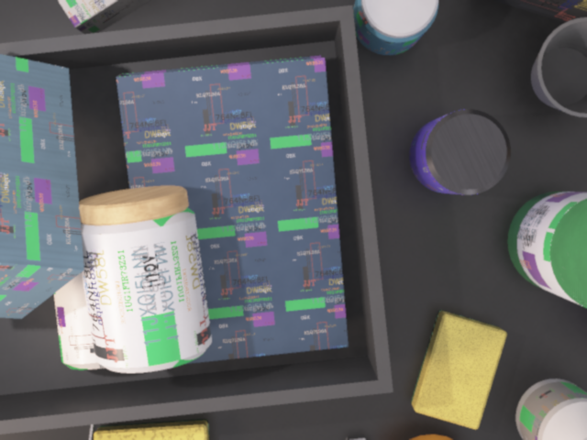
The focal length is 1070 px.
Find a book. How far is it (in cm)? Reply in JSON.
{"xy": [249, 194], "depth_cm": 84.6}
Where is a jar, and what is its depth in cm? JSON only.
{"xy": [143, 279], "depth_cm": 76.2}
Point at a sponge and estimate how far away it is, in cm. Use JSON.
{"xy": [458, 369], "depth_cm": 91.3}
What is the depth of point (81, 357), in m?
0.874
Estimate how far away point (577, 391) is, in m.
0.888
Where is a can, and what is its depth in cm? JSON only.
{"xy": [460, 153], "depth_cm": 81.7}
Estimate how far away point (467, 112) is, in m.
0.817
